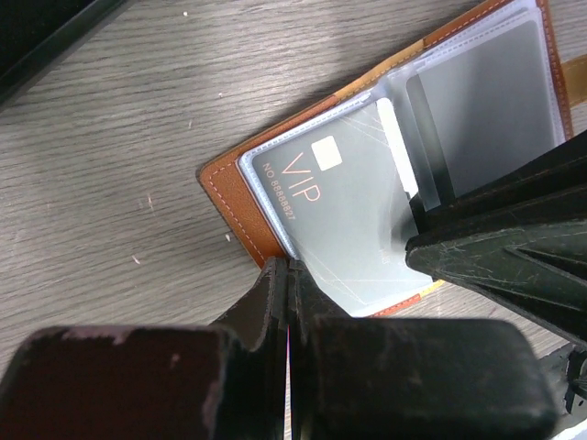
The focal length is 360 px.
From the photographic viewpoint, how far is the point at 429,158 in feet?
0.484

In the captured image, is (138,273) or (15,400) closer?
(15,400)

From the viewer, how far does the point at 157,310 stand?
14.1cm

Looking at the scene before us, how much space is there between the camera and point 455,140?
5.86 inches

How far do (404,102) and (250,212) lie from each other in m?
0.074

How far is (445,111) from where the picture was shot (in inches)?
5.71

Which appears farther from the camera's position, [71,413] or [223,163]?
[223,163]

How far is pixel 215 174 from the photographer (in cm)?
13.0

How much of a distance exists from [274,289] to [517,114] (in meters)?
0.129

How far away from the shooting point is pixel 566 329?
0.120 metres

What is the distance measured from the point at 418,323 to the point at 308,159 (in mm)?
107

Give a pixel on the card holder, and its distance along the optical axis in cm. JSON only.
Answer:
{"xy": [230, 198], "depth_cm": 13.5}

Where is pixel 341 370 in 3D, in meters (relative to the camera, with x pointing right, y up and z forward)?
(0.004, -0.013, 0.031)

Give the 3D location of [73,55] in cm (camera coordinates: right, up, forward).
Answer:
(-6.5, 4.9, 10.5)

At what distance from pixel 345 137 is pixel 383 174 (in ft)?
0.073

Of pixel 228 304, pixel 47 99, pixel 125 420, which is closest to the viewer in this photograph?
pixel 125 420

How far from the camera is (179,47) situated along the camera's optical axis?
0.114 meters

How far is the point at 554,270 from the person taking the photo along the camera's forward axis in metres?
0.113
